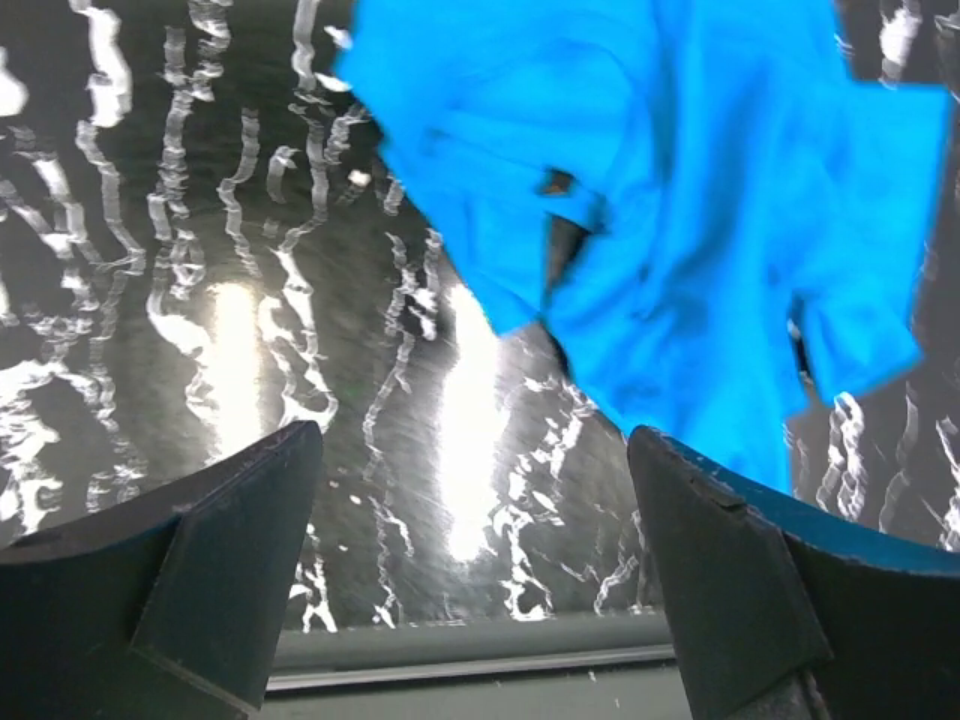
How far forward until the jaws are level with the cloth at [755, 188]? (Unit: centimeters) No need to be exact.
18 cm ahead.
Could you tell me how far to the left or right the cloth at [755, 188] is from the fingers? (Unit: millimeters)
That's 139 mm to the right.
